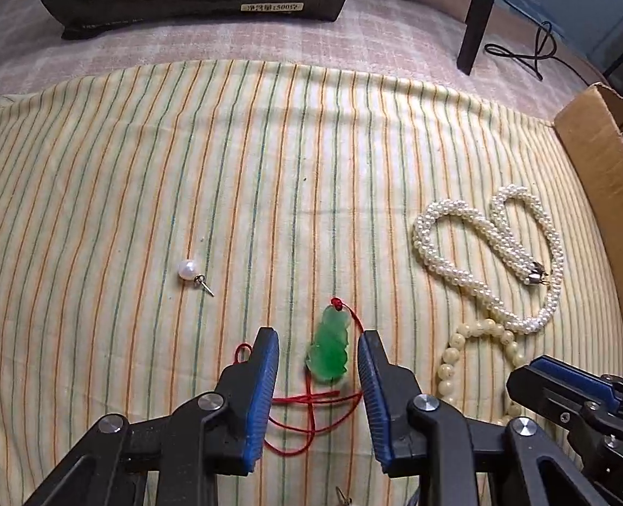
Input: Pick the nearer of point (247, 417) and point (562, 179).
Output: point (247, 417)
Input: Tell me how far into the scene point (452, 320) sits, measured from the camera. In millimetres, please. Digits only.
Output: 150
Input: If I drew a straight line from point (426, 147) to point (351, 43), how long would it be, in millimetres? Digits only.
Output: 106
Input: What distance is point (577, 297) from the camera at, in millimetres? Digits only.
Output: 173
